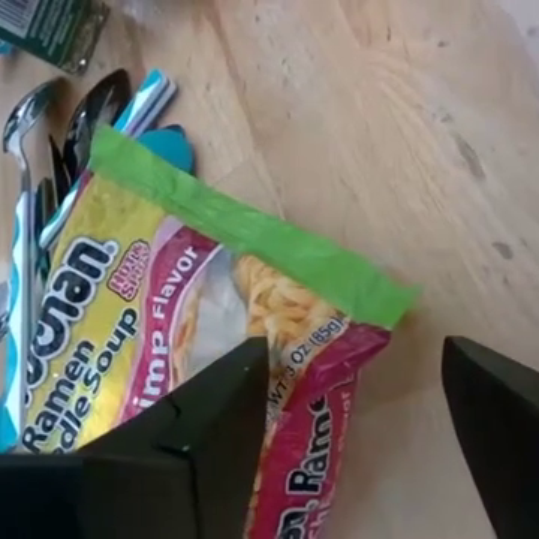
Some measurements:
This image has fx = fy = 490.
Is the noodle packet @ column 187, row 276 located at the right of the gripper, in this picture?
Answer: no
Seen from my wrist camera, is the noodle packet @ column 187, row 276 above or below my line, and how far?
Answer: up by 0.2 in
Tool tip moves 2.3 in along its heading. Still short of the noodle packet @ column 187, row 276 afterwards?
Answer: no
